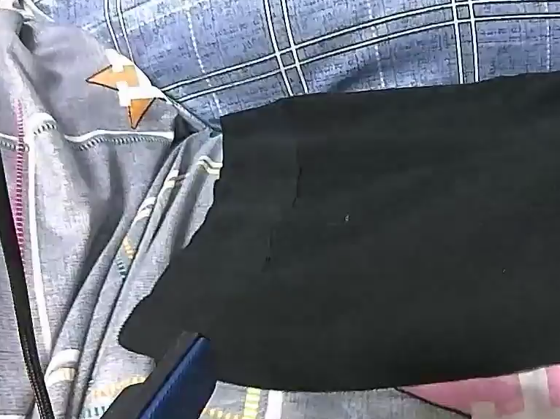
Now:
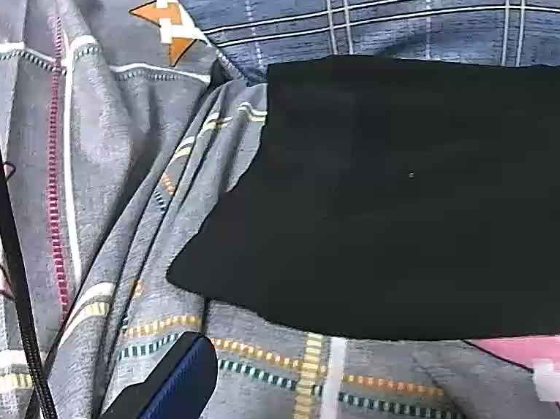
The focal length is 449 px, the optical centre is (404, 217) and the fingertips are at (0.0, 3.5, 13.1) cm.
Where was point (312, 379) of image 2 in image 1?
out of view
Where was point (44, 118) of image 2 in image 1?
[11, 197]
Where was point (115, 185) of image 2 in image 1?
[77, 255]
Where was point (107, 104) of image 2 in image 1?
[65, 178]
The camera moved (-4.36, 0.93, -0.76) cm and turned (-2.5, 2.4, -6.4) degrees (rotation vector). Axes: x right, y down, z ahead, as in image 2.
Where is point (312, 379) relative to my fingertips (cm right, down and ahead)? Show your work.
In image 1: out of view, so can't triangulate
Estimated depth ~ 17.4 cm
Right of the camera ~ -3.8 cm
Down from the camera ~ 6.7 cm
Offset = (right, down, depth) - fingertips = (-3.8, 6.7, 17.4) - (0.0, 3.5, 13.1) = (-3.8, 3.2, 4.3) cm
Between the fingers? no
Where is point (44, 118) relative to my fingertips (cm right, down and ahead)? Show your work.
In image 1: (11, 197)
Lens distortion: too large to triangulate
Estimated depth ~ 20.5 cm
Right of the camera ~ -22.1 cm
Down from the camera ~ -6.1 cm
Offset = (right, down, depth) - fingertips = (-22.1, -6.1, 20.5) - (0.0, 3.5, 13.1) = (-22.1, -9.6, 7.4) cm
Between the fingers? no
